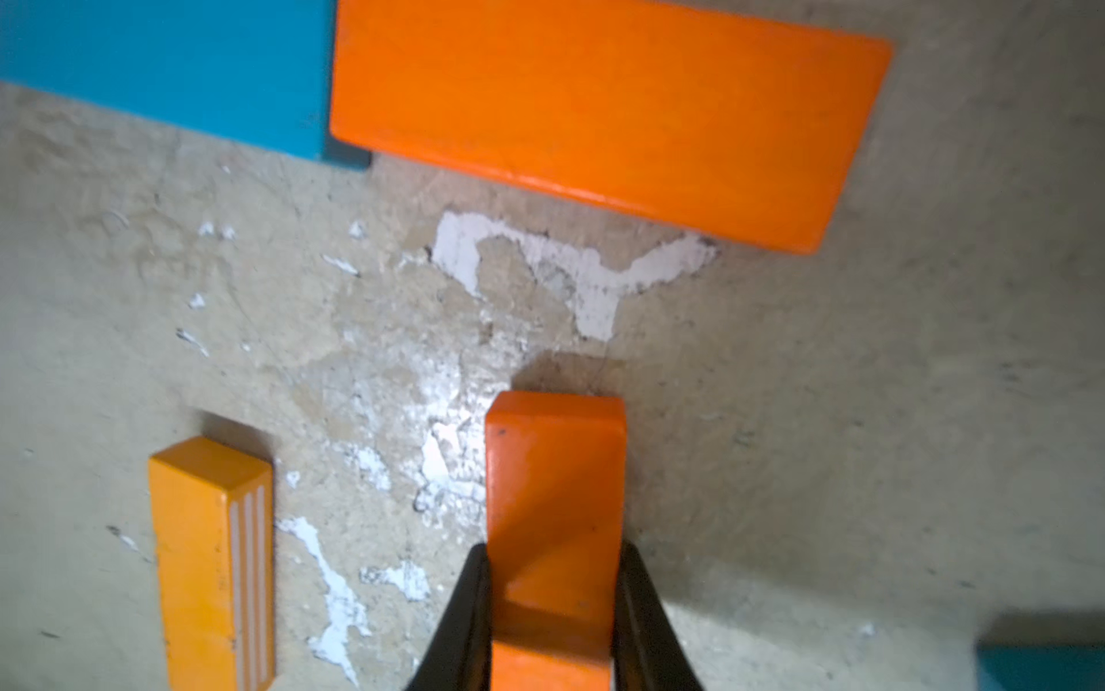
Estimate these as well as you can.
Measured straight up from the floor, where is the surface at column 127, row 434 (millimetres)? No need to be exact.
0 millimeters

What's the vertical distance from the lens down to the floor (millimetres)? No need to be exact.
85 millimeters

